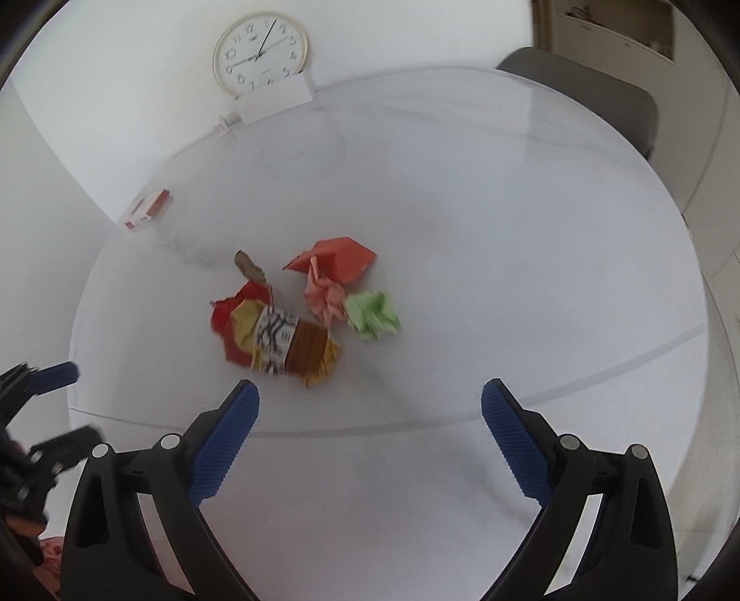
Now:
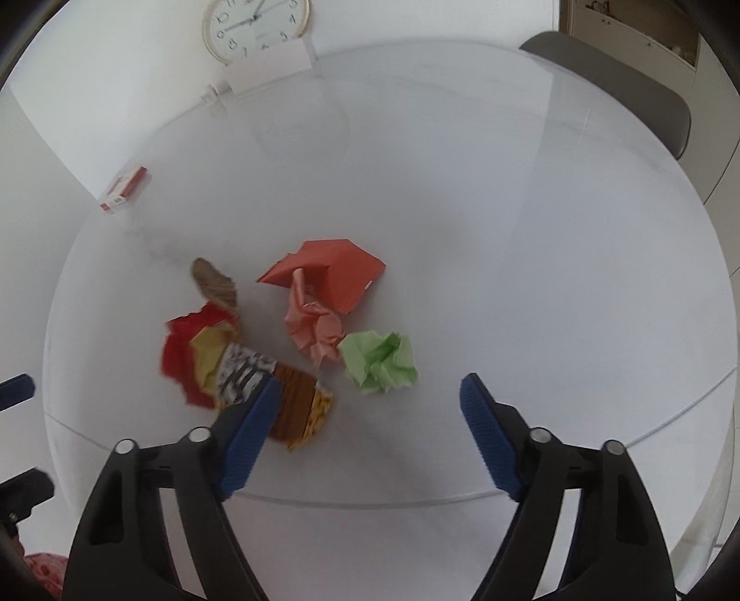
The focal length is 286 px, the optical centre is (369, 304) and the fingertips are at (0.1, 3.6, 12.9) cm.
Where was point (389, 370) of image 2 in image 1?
[380, 321]
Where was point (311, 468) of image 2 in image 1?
[324, 401]
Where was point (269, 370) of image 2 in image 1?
[294, 323]
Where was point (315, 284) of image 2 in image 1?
[325, 268]
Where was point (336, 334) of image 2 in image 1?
[341, 300]
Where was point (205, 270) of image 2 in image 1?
[243, 260]
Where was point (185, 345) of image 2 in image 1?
[227, 316]
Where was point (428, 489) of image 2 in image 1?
[413, 412]
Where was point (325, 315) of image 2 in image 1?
[333, 286]
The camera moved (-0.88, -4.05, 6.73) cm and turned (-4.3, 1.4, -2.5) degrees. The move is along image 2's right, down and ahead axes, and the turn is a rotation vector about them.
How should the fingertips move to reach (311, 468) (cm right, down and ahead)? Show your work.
Same point in image 1: (324, 401)
Lens distortion: too large to triangulate
Depth: about 15.1 cm
Right of the camera: about -3.5 cm
Down from the camera: about 10.0 cm
Offset = (right, down, depth) - fingertips = (-3.5, 10.0, 15.1) - (0.1, 3.6, 12.9) = (-3.6, 6.4, 2.2) cm
Would the fingertips close on that exact spot? no
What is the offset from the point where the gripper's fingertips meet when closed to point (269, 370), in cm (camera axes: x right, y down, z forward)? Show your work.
Same point in image 1: (294, 323)
Lens distortion: small
Without the rotation = (294, 323) rotated by (4.3, -1.4, 2.5) degrees = (286, 298)
Shift in y = 298 - 370 = -72 px
Pixels from centre = 298 - 304 = -6 px
Depth = (focal length * move down - pixels from centre * move ahead) / shift = (286 * (-4.05) - (-6) * 6.73) / (-72) = (-1158.3 - (-40.38)) / (-72) = -1117.92 / (-72) = 15.5 cm
Right of the camera: about -5.8 cm
Down from the camera: about 3.9 cm
Offset = (right, down, depth) - fingertips = (-5.8, 3.9, 15.5) - (0.1, 3.6, 12.9) = (-5.9, 0.3, 2.6) cm
Would the fingertips close on that exact spot? no
